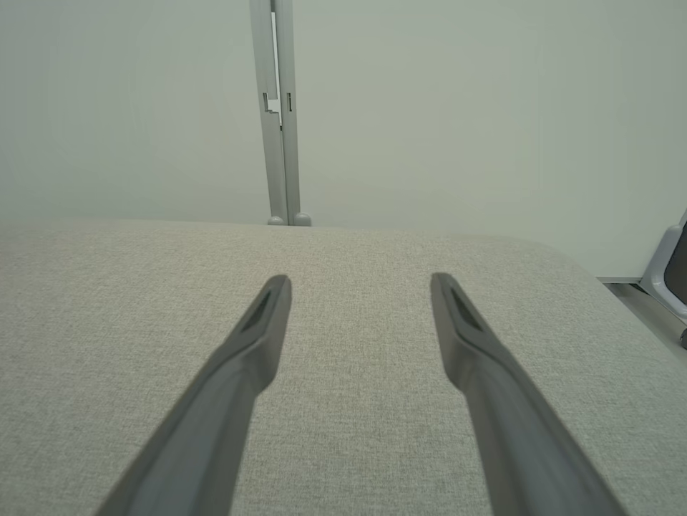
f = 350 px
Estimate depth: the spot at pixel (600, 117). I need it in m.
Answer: 0.700 meters
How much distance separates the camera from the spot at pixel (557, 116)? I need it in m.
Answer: 0.701 meters
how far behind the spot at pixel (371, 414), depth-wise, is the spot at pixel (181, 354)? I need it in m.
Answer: 0.035 meters
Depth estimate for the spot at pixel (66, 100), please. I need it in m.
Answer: 0.684 meters
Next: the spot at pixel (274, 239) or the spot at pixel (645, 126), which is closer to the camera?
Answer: The spot at pixel (274, 239)
